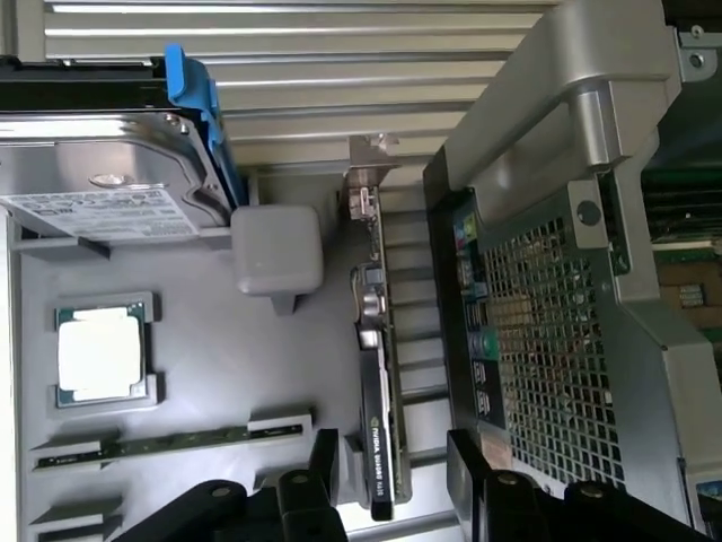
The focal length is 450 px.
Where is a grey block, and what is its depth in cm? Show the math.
Position in the image: (276, 252)
Opposite edges: (234, 262), (323, 257)
Span in the image = sqrt((323 - 234)**2 + (262 - 257)**2) = 89 px
Real span ~ 2.9 cm
Distance = focal length * real span / span in the image = 450 * 2.9 / 89 = 14.7 cm
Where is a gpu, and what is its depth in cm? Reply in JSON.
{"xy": [378, 385], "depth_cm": 20.1}
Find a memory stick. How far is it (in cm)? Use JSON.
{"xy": [170, 444], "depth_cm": 24.6}
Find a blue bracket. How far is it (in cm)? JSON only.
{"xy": [190, 84], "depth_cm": 13.3}
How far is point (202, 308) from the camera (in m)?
0.270
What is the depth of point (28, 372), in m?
0.250
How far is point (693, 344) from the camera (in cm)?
13.2
